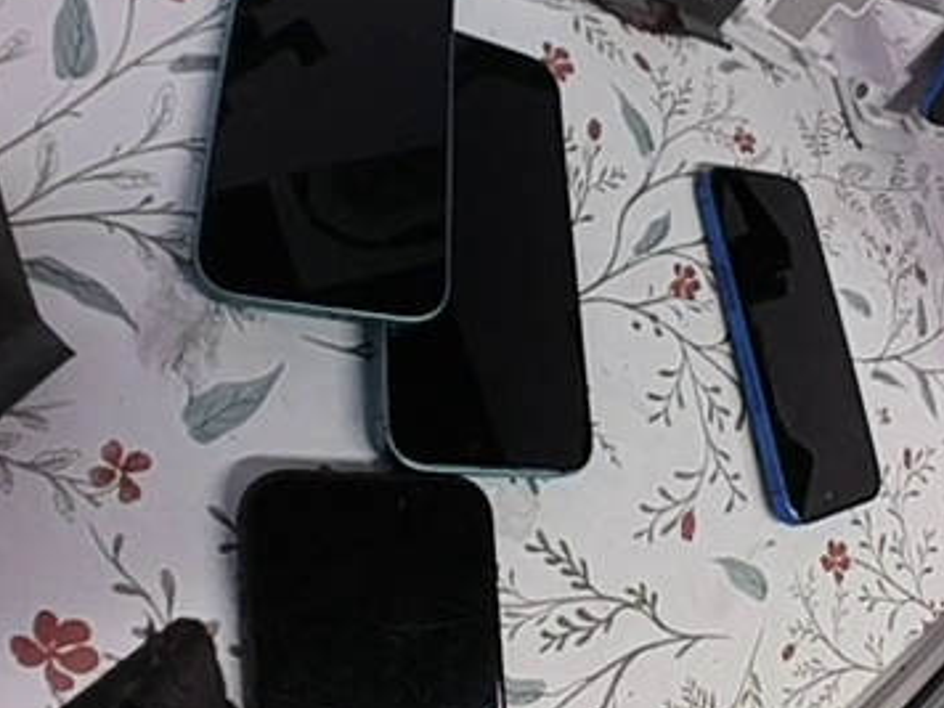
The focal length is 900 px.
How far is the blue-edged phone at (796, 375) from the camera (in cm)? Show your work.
Actual span ≈ 14.5 cm
Opposite edges: (744, 171), (832, 513)
Span in the image = √((832 - 744)² + (513 - 171)²) = 353 px
Depth = focal length · actual span / span in the image = 900 · 14.5 / 353 = 37.0 cm
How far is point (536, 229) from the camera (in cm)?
28.9
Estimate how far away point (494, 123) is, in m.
0.294
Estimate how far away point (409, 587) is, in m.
0.218
